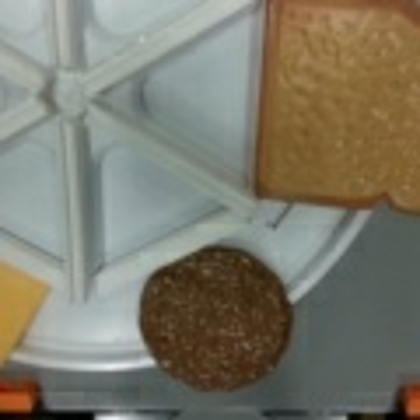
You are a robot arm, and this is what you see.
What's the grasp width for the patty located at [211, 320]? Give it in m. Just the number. 0.068
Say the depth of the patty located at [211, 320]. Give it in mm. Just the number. 253
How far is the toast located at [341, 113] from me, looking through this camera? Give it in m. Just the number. 0.206
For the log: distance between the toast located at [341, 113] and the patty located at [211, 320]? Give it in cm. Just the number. 11.3
